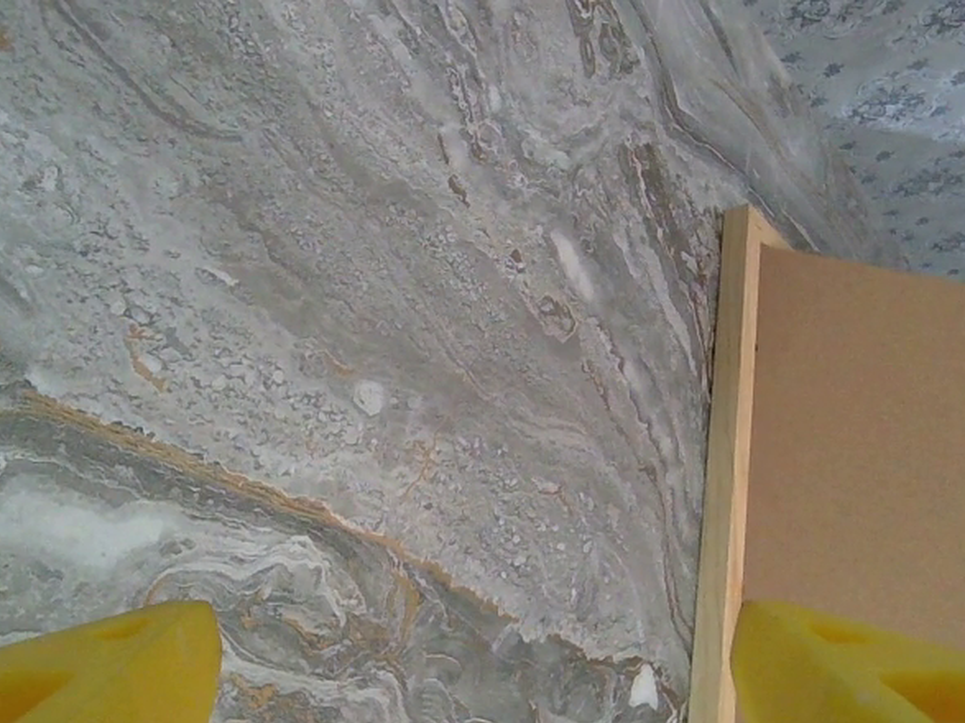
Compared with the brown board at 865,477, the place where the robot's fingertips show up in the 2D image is lower.
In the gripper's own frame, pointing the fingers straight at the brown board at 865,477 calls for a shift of 197 mm right and 105 mm down.
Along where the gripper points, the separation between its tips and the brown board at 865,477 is 207 mm.
